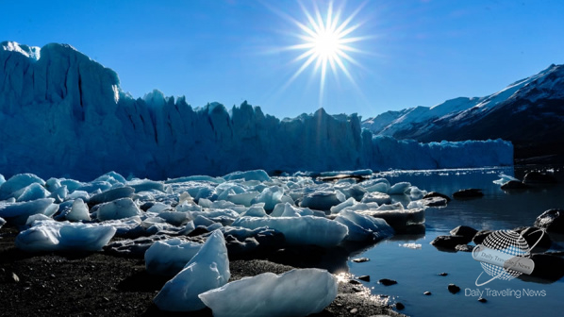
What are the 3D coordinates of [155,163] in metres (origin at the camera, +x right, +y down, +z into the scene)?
(-7.45, 0.30, 22.83)

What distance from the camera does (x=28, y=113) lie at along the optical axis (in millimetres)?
19012

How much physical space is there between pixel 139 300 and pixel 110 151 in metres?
19.7

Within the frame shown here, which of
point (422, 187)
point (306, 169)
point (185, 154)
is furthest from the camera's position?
point (306, 169)

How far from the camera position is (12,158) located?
18437mm

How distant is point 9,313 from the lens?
2.55 meters

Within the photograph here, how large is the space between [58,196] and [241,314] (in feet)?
30.2

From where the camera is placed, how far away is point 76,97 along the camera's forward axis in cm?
2068

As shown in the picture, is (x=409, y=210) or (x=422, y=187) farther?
(x=422, y=187)

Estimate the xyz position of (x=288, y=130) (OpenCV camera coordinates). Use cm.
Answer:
(48, -218, 3040)

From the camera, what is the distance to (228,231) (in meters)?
4.96

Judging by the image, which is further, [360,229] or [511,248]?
[360,229]

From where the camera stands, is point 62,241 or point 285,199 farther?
point 285,199

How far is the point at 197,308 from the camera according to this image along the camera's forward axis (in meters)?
2.67

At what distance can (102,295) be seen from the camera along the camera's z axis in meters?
2.91

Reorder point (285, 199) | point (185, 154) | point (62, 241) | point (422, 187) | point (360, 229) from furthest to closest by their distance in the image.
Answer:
point (185, 154), point (422, 187), point (285, 199), point (360, 229), point (62, 241)

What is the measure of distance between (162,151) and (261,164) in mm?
7444

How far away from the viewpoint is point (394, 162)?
36.2 meters

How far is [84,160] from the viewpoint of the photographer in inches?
785

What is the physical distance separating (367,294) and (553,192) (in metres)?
11.8

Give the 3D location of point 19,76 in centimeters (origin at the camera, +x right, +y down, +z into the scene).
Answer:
(-1306, -406, 1932)

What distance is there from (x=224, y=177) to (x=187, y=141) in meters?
6.15

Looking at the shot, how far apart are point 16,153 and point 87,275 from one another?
18.6 metres
